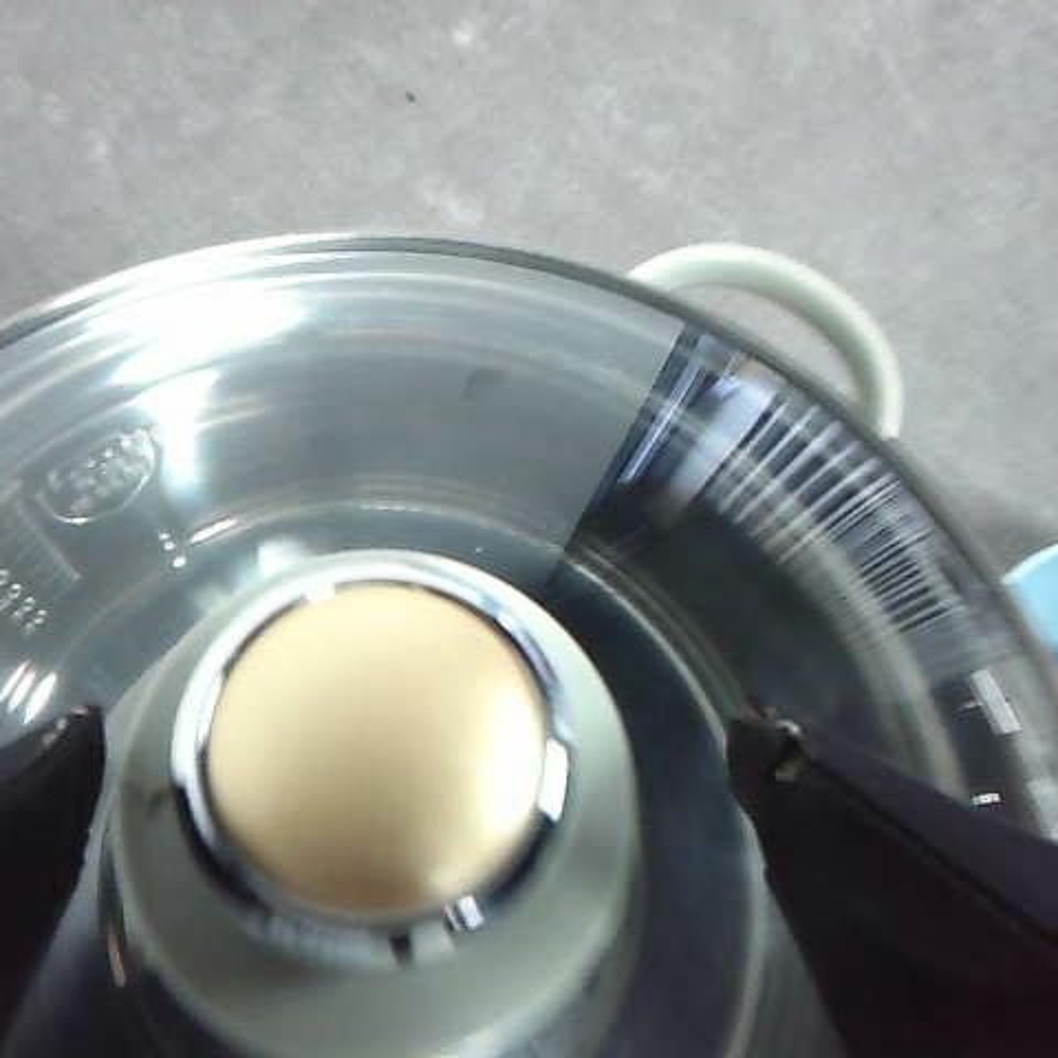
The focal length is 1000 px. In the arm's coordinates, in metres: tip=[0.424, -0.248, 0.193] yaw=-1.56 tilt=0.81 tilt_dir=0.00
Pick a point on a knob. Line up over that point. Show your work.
Knob: pixel (386, 748)
Going straight down, the gripper lands at: (421, 732)
Gap right in the image ~ -0.004 m
Gap up in the image ~ -0.004 m
Image right, in the arm's axes = (cos(yaw), sin(yaw)) = (cos(-1.56), sin(-1.56)) = (0.011, -1.000)
Image up, in the arm's axes = (-sin(yaw), cos(yaw)) = (1.000, 0.011)
Move = gap right * image right + gap up * image up = -0.004 * (0.011, -1.000) + (-0.004) * (1.000, 0.011) = (-0.004, 0.004) m
New position = tip + move = (0.424, -0.248) + (-0.004, 0.004) = (0.420, -0.244) m
Length of the move = sqrt((-0.004)**2 + 0.004**2) = 0.006 m
Already lined up (within 0.02 m)? 0.006 < 0.02, so yes
